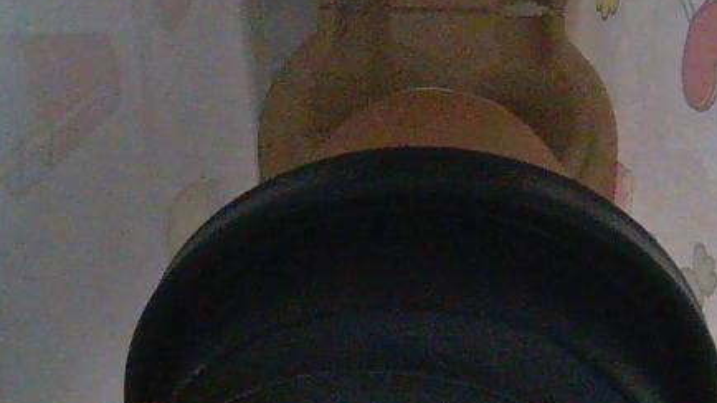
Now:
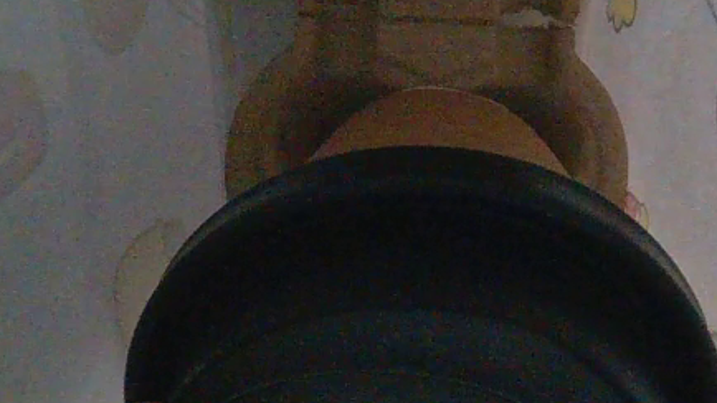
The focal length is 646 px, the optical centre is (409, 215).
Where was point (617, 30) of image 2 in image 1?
[604, 18]
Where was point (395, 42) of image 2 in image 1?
[402, 25]
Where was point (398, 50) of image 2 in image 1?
[404, 32]
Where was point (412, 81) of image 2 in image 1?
[416, 59]
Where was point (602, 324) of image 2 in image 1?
on the gripper
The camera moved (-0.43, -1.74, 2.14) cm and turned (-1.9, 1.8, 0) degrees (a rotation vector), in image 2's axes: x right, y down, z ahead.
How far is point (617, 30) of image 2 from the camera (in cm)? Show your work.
Same point in image 1: (604, 18)
Lens distortion: small
Without the rotation = (604, 18) rotated by (1.9, -1.8, 0) degrees = (584, -4)
Parallax in y = -4 - 30 = -34 px
Pixels from centre = -4 - 215 = -219 px
Depth = (focal length · move down - pixels from centre · move ahead) / parallax = (646 · (-1.74) - (-219) · 2.14) / (-34) = (-1124.04 - (-468.66)) / (-34) = -655.38 / (-34) = 19.3 cm
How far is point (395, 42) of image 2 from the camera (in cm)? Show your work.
Same point in image 1: (402, 25)
Lens distortion: small
Without the rotation = (402, 25) rotated by (1.9, -1.8, 0) degrees = (382, 1)
Parallax in y = 1 - 42 = -41 px
Pixels from centre = 1 - 215 = -214 px
Depth = (focal length · move down - pixels from centre · move ahead) / parallax = (646 · (-1.74) - (-214) · 2.14) / (-41) = (-1124.04 - (-457.96)) / (-41) = -666.08 / (-41) = 16.2 cm
